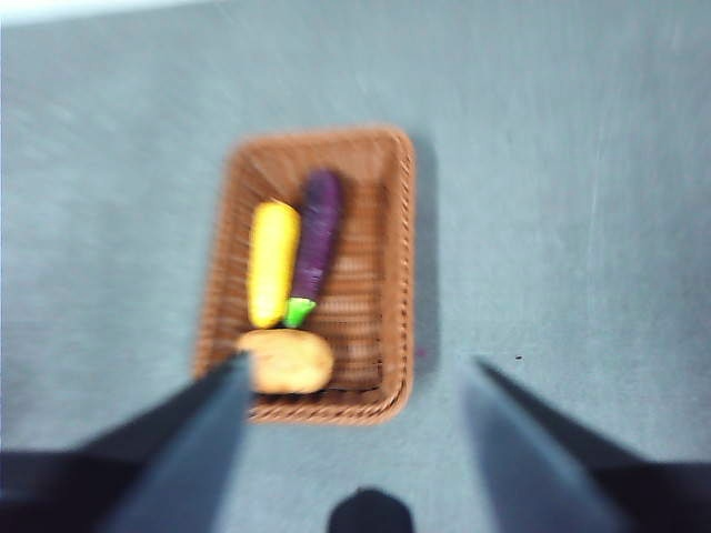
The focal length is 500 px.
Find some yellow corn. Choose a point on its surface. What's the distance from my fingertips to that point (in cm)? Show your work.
Where the fingertips would meet: at (363, 361), depth ≈ 13.4 cm
Yellow corn: at (274, 222), depth ≈ 49.3 cm
Forward = object depth − fingertip depth = 49.3 − 13.4 = 35.9 cm
Right of the fingertips ≈ -8.8 cm
Down from the fingertips ≈ -6.8 cm
Total distance = √(forward² + right² + down²) = √(35.9² + (-8.8)² + (-6.8)²) = 37.6 cm
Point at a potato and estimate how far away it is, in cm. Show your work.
Position in the image: (292, 360)
Edge pixels: (284, 330), (284, 392)
Size in pixels = 392 − 330 = 62 px
True size ≈ 5.4 cm
Distance from the camera = focal length × true size ÷ size in pixels = 500 × 5.4 ÷ 62 = 43.5 cm
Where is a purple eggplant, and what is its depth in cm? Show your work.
Position in the image: (322, 208)
Edge pixels: (300, 324), (328, 170)
Size in pixels = √((328 − 300)² + (324 − 170)²) = 157 px
True size ≈ 15.8 cm
Distance from the camera = focal length × true size ÷ size in pixels = 500 × 15.8 ÷ 157 = 50.3 cm
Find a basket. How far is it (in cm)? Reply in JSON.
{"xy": [361, 315], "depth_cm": 49.3}
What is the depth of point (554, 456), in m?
0.069
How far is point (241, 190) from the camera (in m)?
0.513
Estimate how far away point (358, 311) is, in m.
0.494
